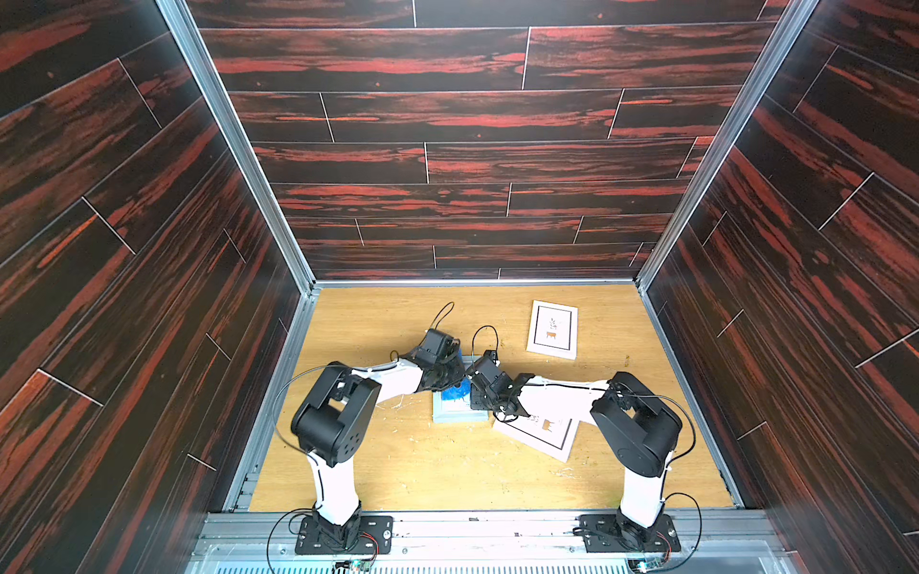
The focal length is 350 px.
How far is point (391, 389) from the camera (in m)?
0.618
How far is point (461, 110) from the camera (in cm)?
80.5
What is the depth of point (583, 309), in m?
1.151
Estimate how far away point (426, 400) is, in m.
0.946
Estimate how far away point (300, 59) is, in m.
0.741
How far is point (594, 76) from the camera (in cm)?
76.3
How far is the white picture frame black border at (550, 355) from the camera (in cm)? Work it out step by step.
Endpoints: (525, 349), (576, 361)
True size ≈ 14.9 cm
Apparent size = √((576 − 525)² + (361 − 349)²) = 52 px
Distance from the camera = focal length × true size ÷ apparent size = 350 × 14.9 ÷ 52 = 100.3 cm
